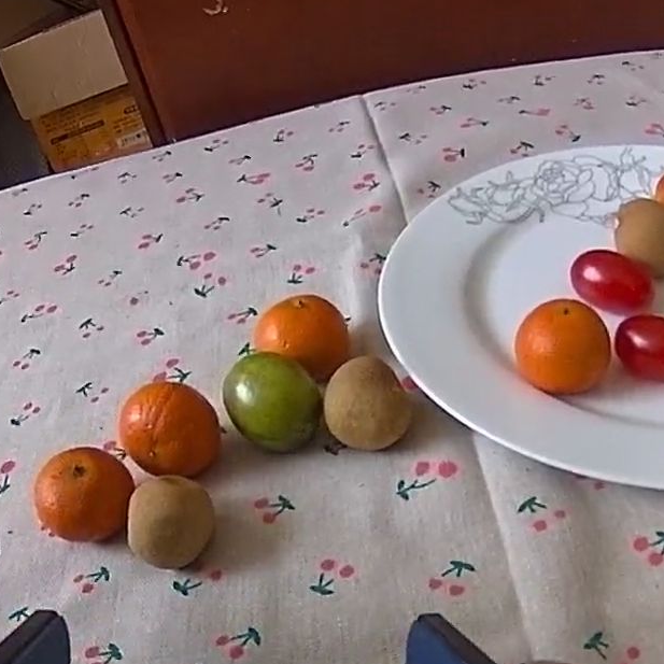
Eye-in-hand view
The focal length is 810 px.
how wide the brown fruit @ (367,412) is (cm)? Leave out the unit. 2.5
